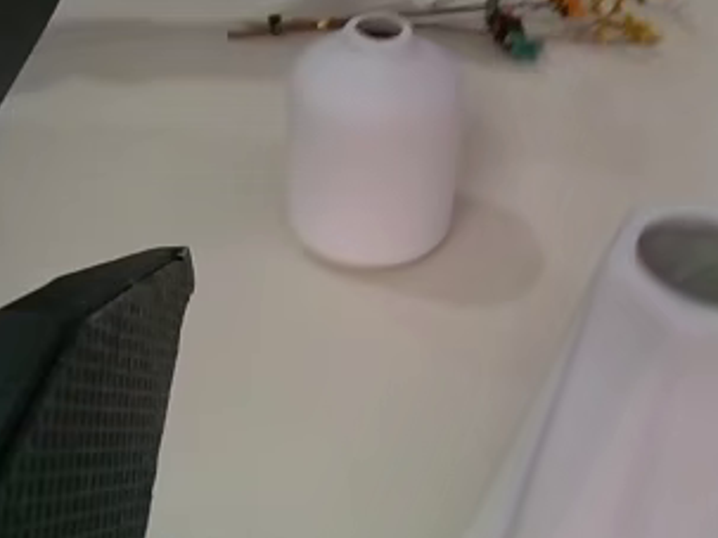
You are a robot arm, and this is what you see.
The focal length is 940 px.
Is the distance from the camera to the spot at <304, 295> smaller than the distance from the camera to the spot at <595, 446>?
1: No
2: Yes
1: No

Please tell me the depth of the spot at <581, 77> as seen from the camera.
1: 14 inches
2: 21 inches
2: 21 inches

Could you figure out which of the spot at <714, 287> and the spot at <271, 207> is farther away?
1: the spot at <271, 207>
2: the spot at <714, 287>
1: the spot at <271, 207>

I want to know how far the spot at <714, 287> is from the spot at <103, 468>.
1: 4 inches
2: 9 inches
3: 6 inches
3: 6 inches

Is the spot at <321, 176> more remote from the camera than the spot at <103, 468>?
1: No
2: Yes
2: Yes

